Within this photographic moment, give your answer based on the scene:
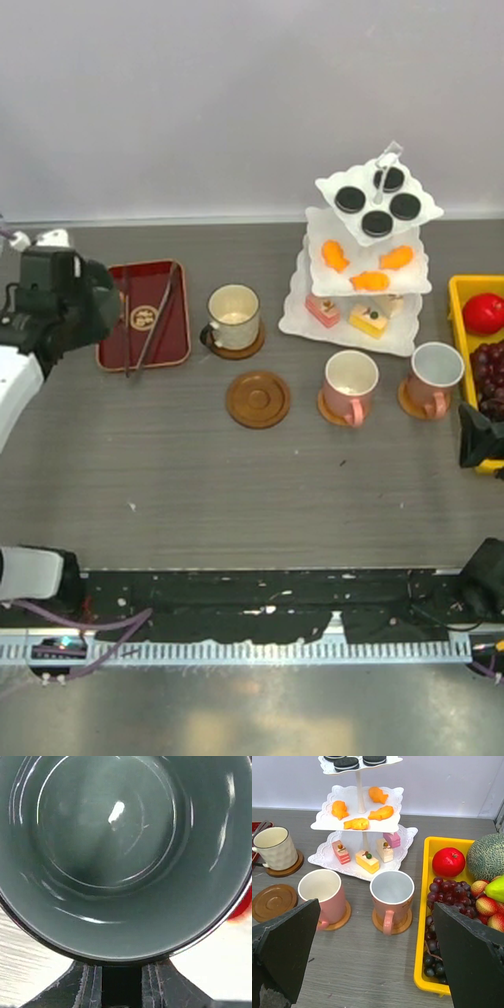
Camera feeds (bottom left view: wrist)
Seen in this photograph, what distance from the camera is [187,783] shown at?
126mm

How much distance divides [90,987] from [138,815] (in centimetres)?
7.0

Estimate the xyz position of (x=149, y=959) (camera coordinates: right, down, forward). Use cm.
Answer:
(0.8, 2.5, 10.9)

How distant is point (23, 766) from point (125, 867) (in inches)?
2.05

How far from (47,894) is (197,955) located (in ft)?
0.813

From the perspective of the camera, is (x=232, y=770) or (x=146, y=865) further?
(x=146, y=865)

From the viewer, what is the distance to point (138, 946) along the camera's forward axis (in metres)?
0.113

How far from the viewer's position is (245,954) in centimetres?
34.4

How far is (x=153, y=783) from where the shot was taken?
13.0 cm

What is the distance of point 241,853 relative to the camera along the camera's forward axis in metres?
0.111

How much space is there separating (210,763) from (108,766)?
0.036m

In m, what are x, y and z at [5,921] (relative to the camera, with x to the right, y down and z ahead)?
(-0.109, 0.036, 0.306)

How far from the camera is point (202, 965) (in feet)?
1.103

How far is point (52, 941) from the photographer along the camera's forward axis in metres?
0.103

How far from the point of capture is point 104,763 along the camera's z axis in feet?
0.405

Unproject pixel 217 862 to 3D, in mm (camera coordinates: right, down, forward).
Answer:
(32, -7, 119)

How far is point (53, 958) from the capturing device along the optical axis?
31.2cm

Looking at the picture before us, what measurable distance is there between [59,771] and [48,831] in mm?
21

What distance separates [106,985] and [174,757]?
0.082m

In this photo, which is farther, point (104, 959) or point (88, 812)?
point (88, 812)

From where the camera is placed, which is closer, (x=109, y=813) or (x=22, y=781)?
(x=22, y=781)
